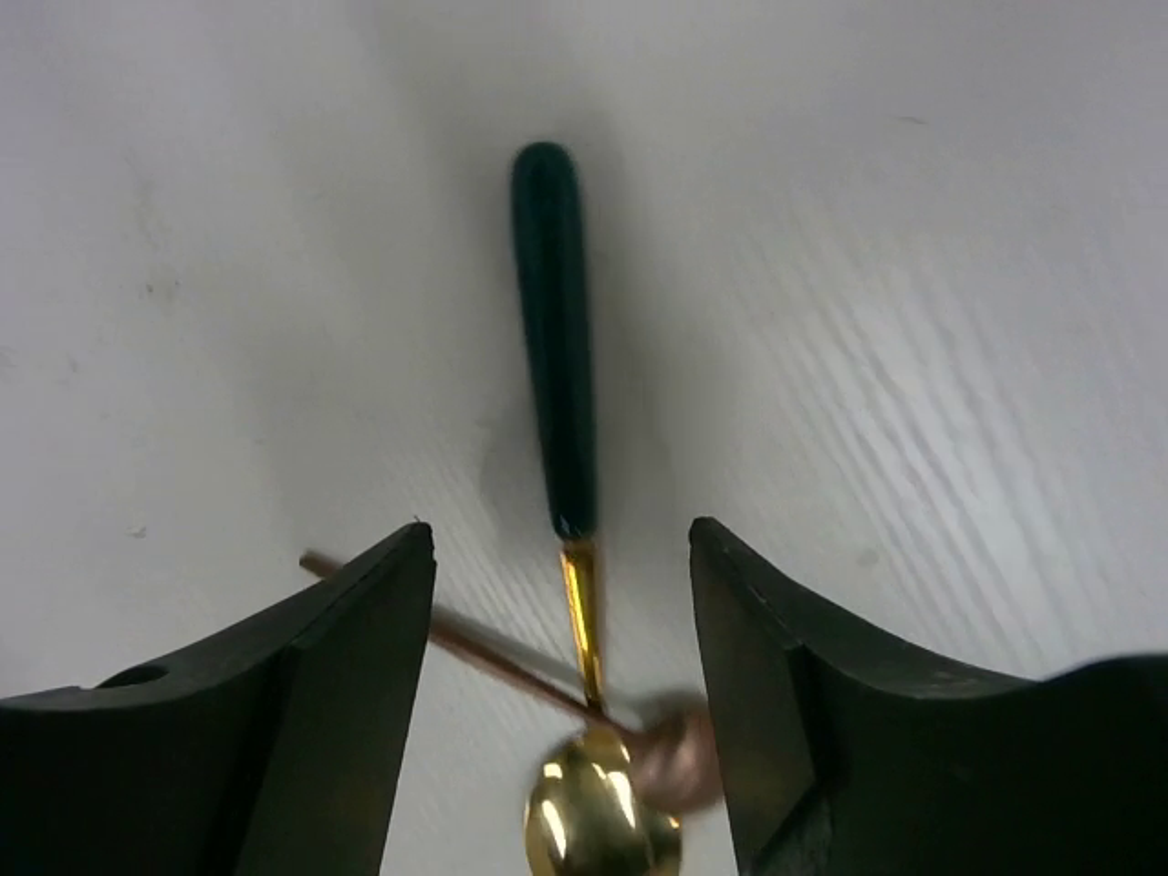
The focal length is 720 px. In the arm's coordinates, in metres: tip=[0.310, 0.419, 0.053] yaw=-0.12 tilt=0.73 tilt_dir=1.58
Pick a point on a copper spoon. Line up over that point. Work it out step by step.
Copper spoon: at (479, 643)
Where the gripper would land: (574, 513)
Error right in the picture ~ -0.027 m
Error up in the picture ~ -0.037 m
Picture right, in the arm's axes = (cos(yaw), sin(yaw)) = (cos(-0.12), sin(-0.12)) = (0.993, -0.120)
Picture up, in the arm's axes = (-sin(yaw), cos(yaw)) = (0.120, 0.993)
Move = error right * picture right + error up * picture up = -0.027 * (0.993, -0.120) + (-0.037) * (0.120, 0.993) = (-0.031, -0.034) m
Target = tip + move = (0.310, 0.419) + (-0.031, -0.034) = (0.279, 0.385) m
Distance to move = sqrt((-0.031)**2 + (-0.034)**2) = 0.046 m
Already lined up (within 0.02 m)? 0.046 >= 0.02, so no
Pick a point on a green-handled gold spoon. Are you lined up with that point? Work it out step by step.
Green-handled gold spoon: at (552, 365)
Where the gripper would land: (574, 513)
Error right in the picture ~ -0.004 m
Error up in the picture ~ 0.034 m
Picture right, in the arm's axes = (cos(yaw), sin(yaw)) = (cos(-0.12), sin(-0.12)) = (0.993, -0.120)
Picture up, in the arm's axes = (-sin(yaw), cos(yaw)) = (0.120, 0.993)
Move = error right * picture right + error up * picture up = -0.004 * (0.993, -0.120) + 0.034 * (0.120, 0.993) = (0.000, 0.034) m
Target = tip + move = (0.310, 0.419) + (0.000, 0.034) = (0.310, 0.453) m
Distance to move = sqrt(0.000**2 + 0.034**2) = 0.034 m
Lined up (within 0.02 m)? 0.034 >= 0.02, so no
